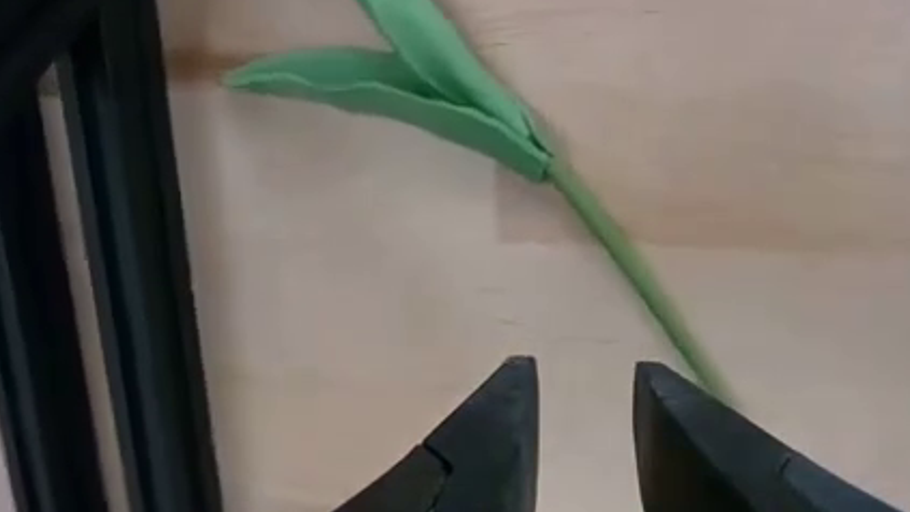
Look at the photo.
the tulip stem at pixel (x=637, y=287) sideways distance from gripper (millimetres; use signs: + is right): 17
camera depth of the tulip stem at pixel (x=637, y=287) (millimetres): 177
